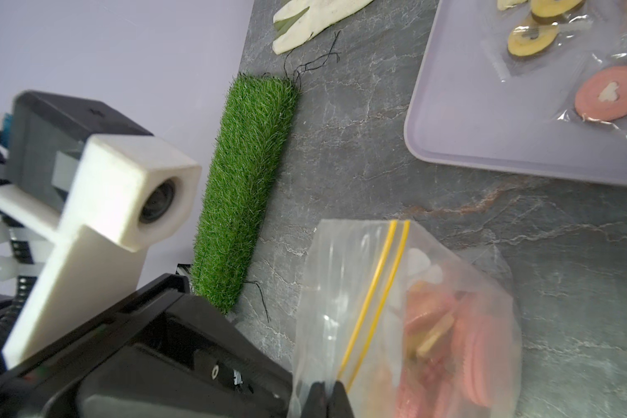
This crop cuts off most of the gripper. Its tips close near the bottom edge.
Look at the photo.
**Question:** Which direction, up or down in its own view, must the hand go to point right at the yellow zip strip at (342, 368)?
**Answer:** up

